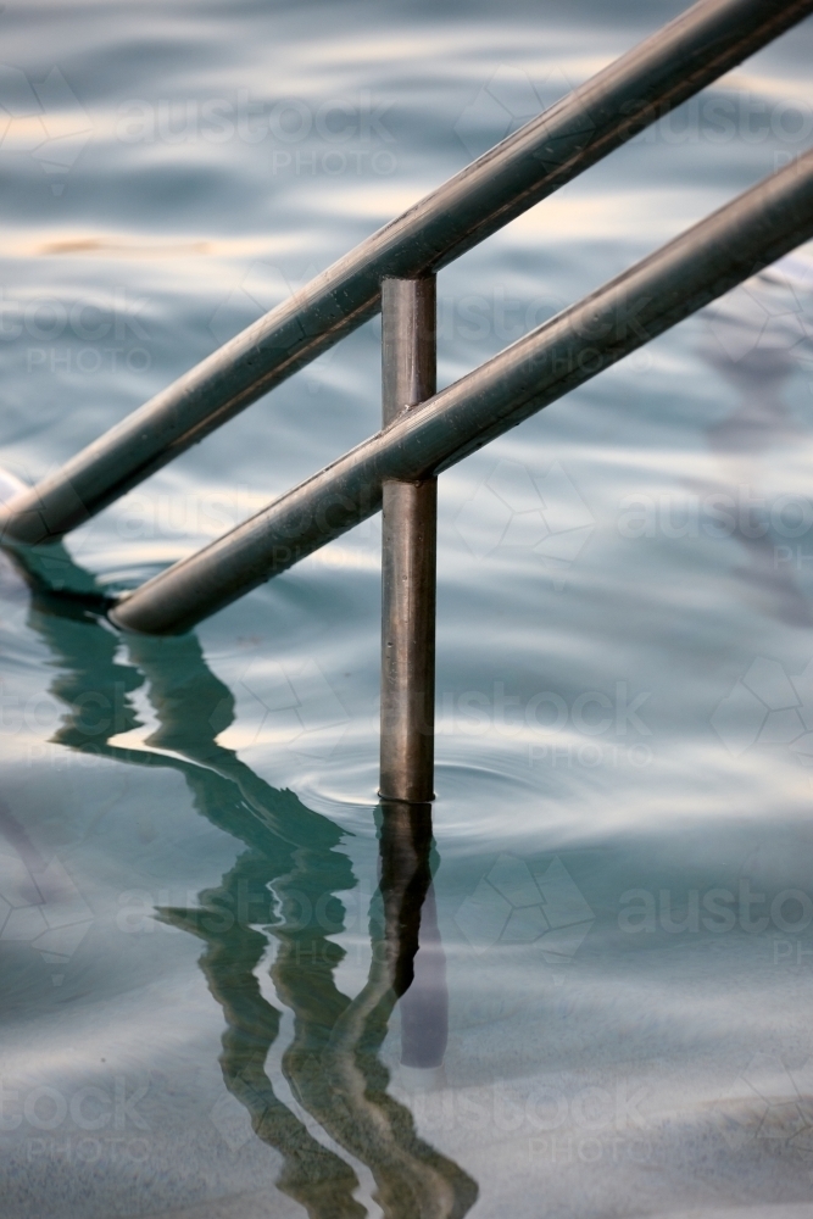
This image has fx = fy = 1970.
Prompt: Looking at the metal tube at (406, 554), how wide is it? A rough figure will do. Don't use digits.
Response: Four centimetres.

